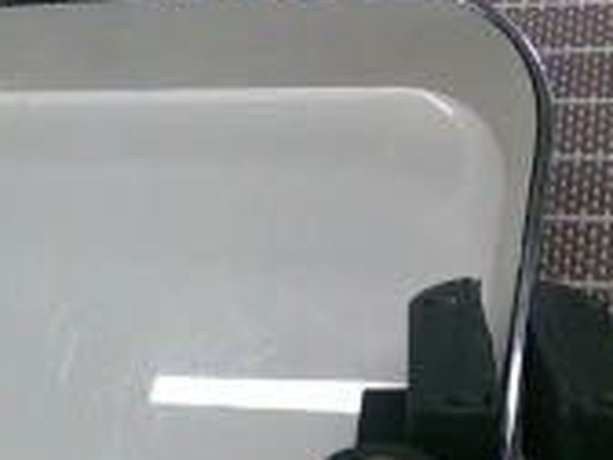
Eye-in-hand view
(1) What's the depth to pixel column 483, row 355 in centimeters?
Solution: 8.3 centimetres
(2) The tray at column 158, row 250 or pixel column 176, row 111, which one's closer?
Solution: the tray at column 158, row 250
(3) Guess how far pixel column 432, row 173 is from the lens. Measure in centimeters.
Solution: 13.4 centimetres
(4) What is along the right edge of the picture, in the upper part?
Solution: A brown and pale woven-looking surface
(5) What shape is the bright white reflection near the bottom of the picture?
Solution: It is a long, thin, straight strip.
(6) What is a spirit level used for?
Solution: It is used to check whether a surface is level or upright.
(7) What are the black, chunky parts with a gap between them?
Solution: They are the fingers of the gripper.
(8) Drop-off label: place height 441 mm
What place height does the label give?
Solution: 441 mm
(9) Which is the more distant of pixel column 479, row 49 and pixel column 9, row 60?
Solution: pixel column 9, row 60
